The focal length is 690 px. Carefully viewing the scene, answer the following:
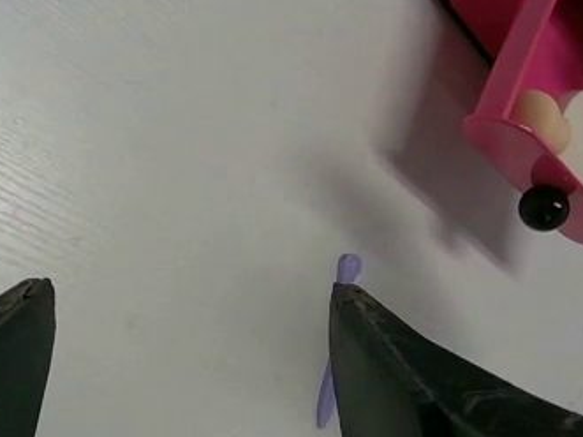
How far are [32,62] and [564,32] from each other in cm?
36.4

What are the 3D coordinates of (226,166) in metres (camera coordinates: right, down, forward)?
(-0.036, -0.028, 0.371)

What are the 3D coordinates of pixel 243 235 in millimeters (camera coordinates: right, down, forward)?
(-27, 9, 378)

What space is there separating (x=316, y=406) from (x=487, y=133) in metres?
0.19

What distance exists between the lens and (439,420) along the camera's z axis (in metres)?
0.08

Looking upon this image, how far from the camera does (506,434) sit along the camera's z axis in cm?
7.0

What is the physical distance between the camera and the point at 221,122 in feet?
1.22

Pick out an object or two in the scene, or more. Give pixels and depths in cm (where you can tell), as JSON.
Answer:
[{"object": "stick", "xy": [326, 402]}, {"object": "drawer", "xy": [527, 36], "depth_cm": 43.1}]

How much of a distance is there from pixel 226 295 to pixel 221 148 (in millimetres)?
78

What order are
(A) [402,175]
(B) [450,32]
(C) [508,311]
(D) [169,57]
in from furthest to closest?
(C) [508,311], (B) [450,32], (A) [402,175], (D) [169,57]

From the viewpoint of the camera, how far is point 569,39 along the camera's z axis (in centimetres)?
49.8

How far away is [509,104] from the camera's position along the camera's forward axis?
41.3 centimetres

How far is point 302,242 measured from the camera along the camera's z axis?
40.9cm

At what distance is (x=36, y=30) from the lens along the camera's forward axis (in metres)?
0.30

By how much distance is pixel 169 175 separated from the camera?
345 mm

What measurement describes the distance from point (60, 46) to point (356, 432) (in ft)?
0.81

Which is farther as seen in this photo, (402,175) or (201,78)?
(402,175)

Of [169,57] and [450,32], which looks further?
[450,32]
